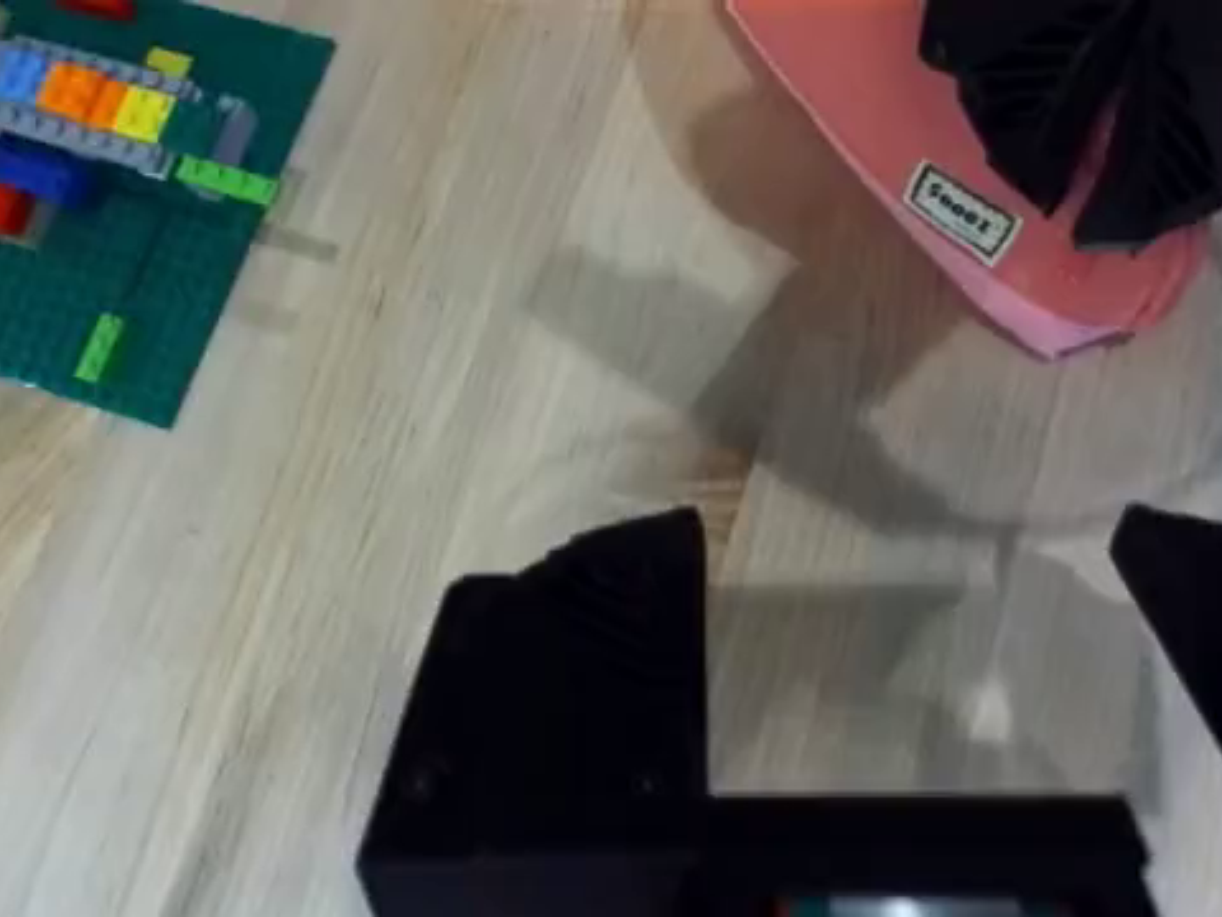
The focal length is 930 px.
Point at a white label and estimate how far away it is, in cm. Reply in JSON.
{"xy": [976, 225], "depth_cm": 28.5}
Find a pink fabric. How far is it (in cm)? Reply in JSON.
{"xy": [1067, 296], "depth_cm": 28.5}
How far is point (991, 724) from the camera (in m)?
0.29
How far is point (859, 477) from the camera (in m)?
0.31
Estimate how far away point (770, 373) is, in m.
0.32
